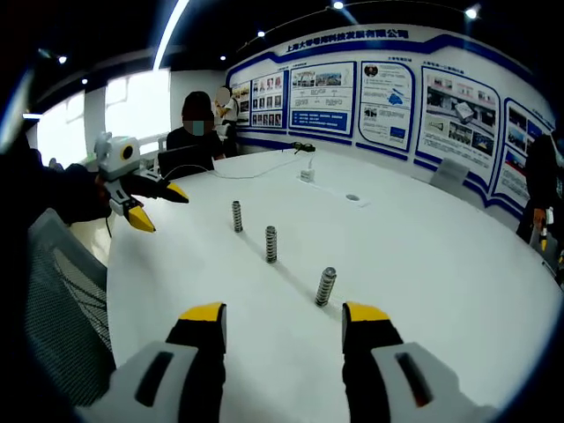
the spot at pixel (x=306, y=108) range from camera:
247.5 cm
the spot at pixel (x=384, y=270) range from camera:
25.5 cm
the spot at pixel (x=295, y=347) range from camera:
15.6 cm
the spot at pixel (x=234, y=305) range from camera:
20.0 cm
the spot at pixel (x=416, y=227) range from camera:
36.7 cm
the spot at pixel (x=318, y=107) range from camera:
230.6 cm
